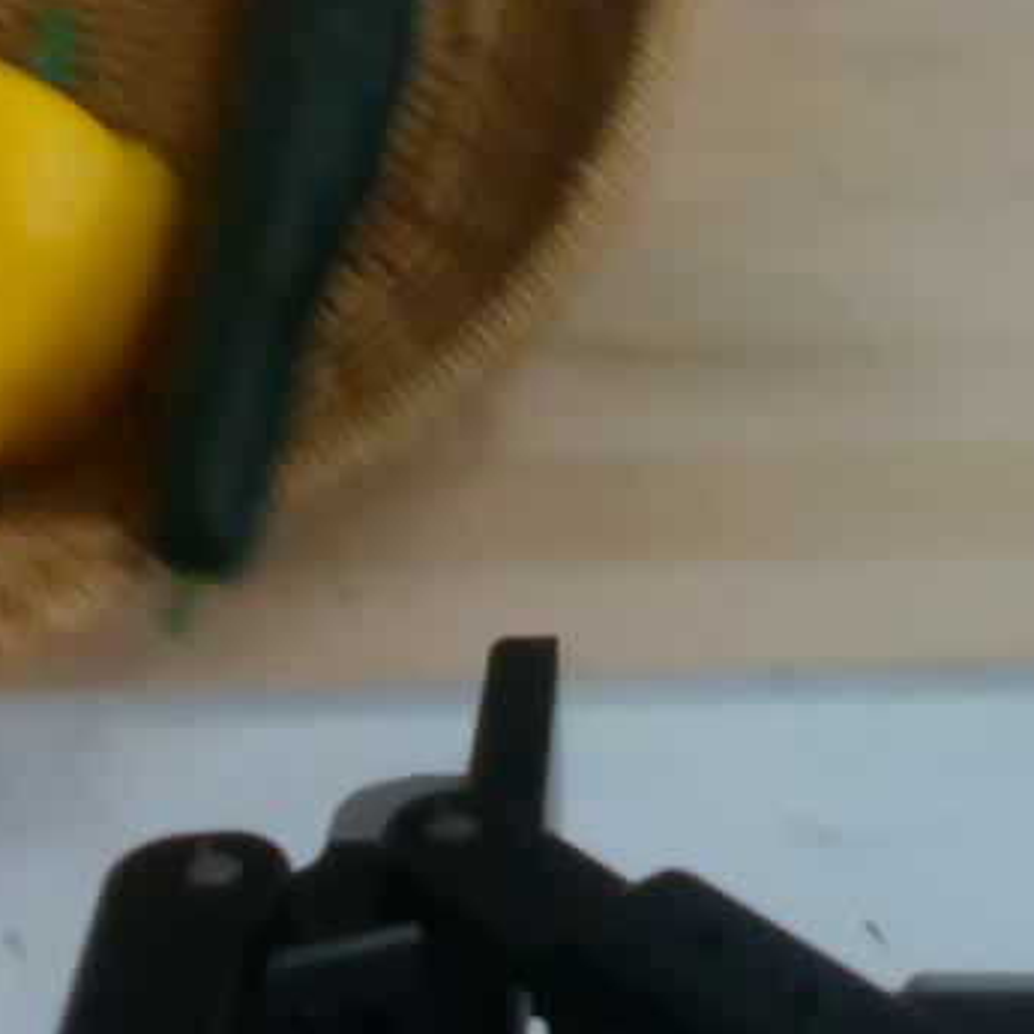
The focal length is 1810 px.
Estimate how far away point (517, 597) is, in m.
0.387
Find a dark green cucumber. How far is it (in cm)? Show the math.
Location: (334, 16)
Endpoints: (237, 99), (388, 124)
Apparent size = sqrt((388 - 237)**2 + (124 - 99)**2) = 153 px
True size ~ 3.0 cm
Distance = focal length * true size / apparent size = 1810 * 3.0 / 153 = 35.5 cm
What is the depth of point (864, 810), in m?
0.376
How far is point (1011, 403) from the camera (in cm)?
40.0
